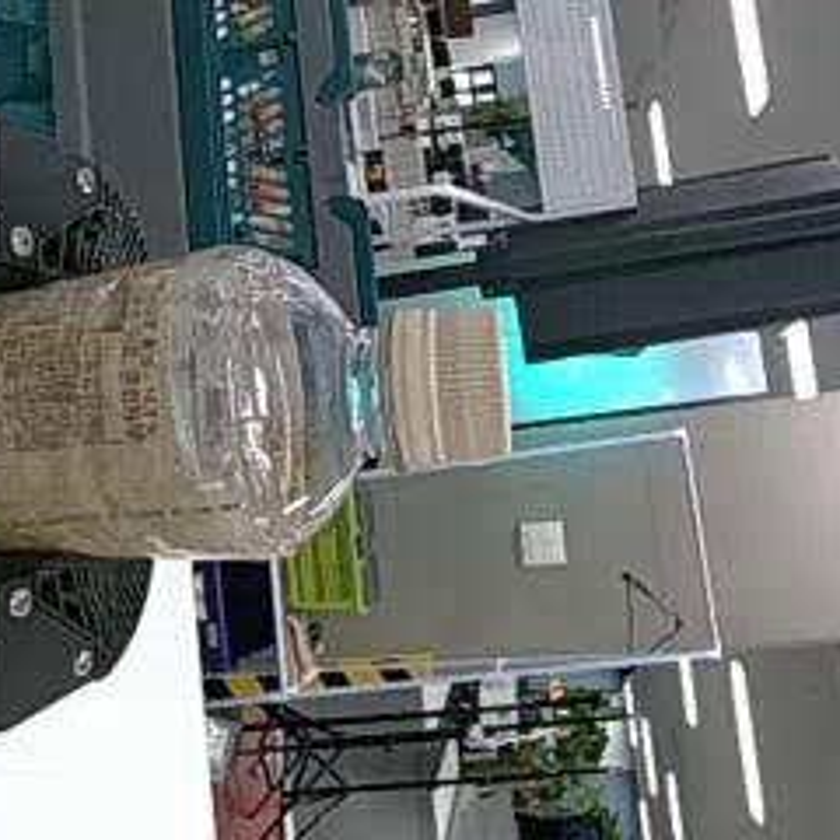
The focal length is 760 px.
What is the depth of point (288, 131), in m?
0.58
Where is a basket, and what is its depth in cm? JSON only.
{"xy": [264, 103], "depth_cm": 58.6}
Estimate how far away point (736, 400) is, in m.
2.20
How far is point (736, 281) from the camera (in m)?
1.54
